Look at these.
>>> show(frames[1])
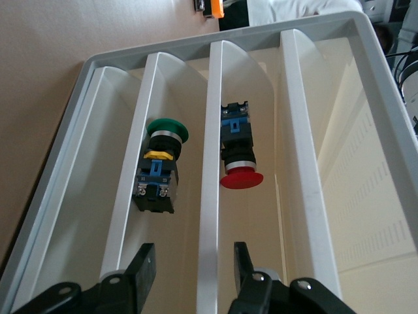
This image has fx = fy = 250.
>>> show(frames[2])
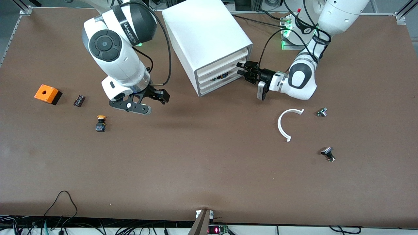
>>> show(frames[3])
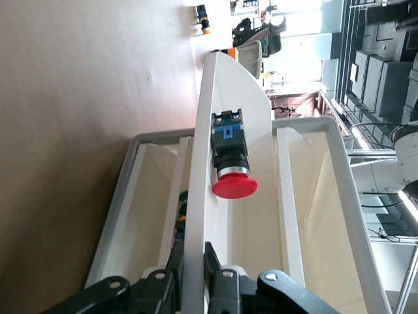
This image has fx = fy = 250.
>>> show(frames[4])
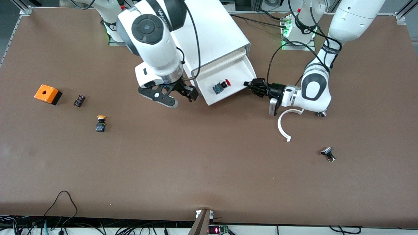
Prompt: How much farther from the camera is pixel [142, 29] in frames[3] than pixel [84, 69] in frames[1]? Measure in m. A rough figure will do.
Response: 0.14

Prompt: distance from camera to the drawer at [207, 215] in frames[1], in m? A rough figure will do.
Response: 0.16

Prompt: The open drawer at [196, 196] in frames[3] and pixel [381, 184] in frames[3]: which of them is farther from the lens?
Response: pixel [381, 184] in frames[3]

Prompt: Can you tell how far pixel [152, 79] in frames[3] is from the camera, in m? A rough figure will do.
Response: 0.45

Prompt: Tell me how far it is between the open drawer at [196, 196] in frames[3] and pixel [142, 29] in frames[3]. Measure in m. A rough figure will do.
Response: 0.36

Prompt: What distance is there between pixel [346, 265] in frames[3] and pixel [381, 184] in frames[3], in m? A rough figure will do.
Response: 0.60

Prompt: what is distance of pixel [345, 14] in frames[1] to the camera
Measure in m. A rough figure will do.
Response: 0.23

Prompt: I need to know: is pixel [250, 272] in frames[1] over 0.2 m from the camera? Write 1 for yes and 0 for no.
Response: 0

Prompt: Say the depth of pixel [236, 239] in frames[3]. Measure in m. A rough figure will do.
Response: 0.29

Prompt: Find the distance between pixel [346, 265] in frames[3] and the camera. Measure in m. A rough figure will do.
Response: 0.24

